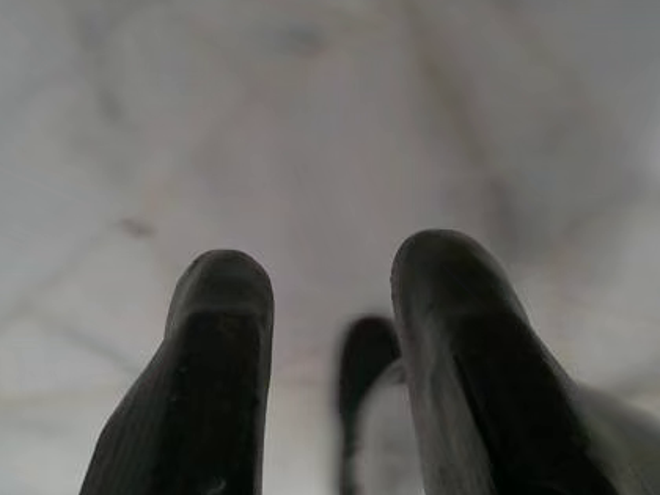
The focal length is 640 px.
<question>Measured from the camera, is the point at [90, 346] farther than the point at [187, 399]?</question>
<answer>Yes</answer>
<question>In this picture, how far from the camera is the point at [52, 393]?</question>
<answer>Close to 610 mm.</answer>
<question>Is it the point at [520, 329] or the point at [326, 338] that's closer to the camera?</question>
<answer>the point at [520, 329]</answer>
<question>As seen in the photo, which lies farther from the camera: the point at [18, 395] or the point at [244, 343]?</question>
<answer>The point at [18, 395] lies farther out.</answer>
